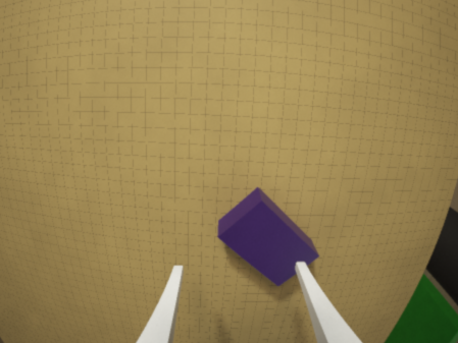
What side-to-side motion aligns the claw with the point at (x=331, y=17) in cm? 5.9 cm right
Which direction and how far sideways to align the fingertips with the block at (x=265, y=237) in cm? 1.8 cm right
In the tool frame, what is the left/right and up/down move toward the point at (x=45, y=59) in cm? 13.4 cm left; 11.4 cm up
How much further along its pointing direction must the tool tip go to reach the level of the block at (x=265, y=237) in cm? 2.9 cm
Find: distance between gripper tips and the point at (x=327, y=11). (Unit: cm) 16.1 cm
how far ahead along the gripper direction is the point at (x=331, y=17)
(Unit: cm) 5.4 cm
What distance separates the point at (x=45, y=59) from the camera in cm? 16.2 cm
